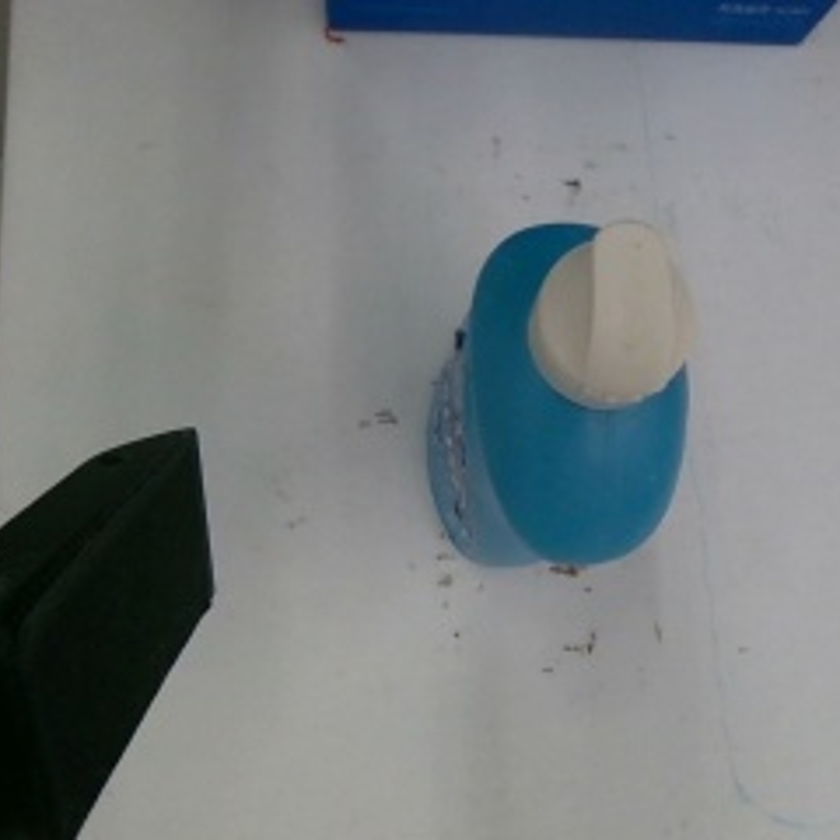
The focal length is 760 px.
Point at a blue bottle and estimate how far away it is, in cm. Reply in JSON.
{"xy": [561, 383], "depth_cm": 15.6}
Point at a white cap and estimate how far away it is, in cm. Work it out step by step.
Pixel: (614, 309)
Edge pixels: (536, 357), (684, 283)
Apparent size = sqrt((684 - 536)^2 + (357 - 283)^2) = 165 px
Real size ≈ 3.2 cm
Distance = focal length * real size / apparent size = 760 * 3.2 / 165 = 14.7 cm
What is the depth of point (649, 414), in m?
0.167
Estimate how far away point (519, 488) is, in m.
0.176
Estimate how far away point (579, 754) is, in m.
0.317
